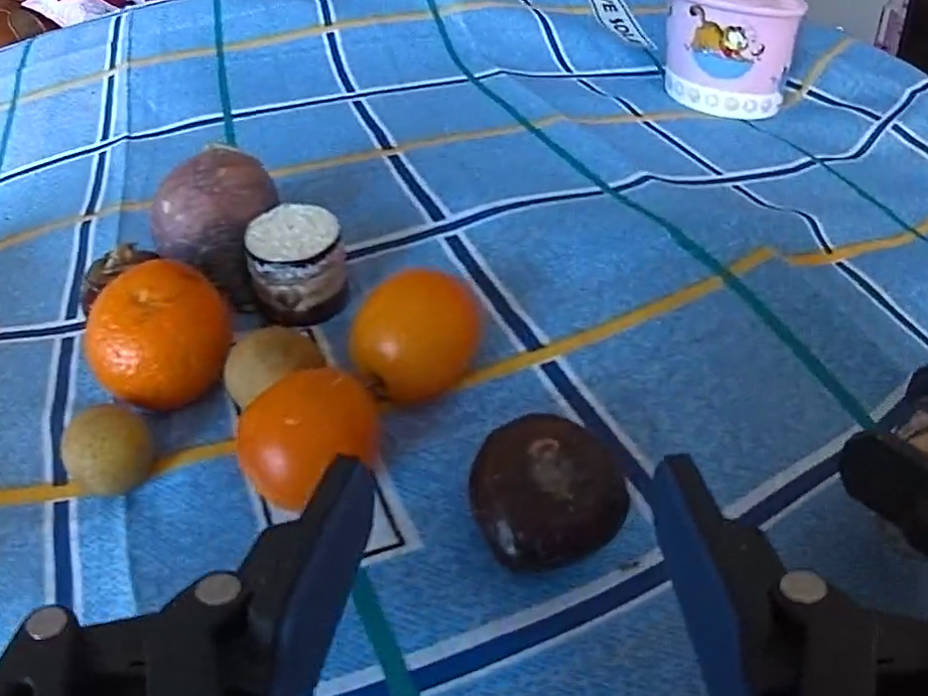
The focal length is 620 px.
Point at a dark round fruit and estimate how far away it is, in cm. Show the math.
Position in the image: (549, 498)
Endpoints: (511, 422), (579, 558)
Apparent size = √((579 − 511)² + (558 − 422)²) = 152 px
True size ≈ 3.5 cm
Distance = focal length × true size / apparent size = 620 × 3.5 / 152 = 14.3 cm
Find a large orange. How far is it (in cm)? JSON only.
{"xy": [157, 334], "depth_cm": 15.1}
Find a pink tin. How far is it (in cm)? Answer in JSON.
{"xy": [728, 29], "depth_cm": 34.0}
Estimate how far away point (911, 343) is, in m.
0.21
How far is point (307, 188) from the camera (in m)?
0.27
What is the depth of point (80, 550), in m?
0.12
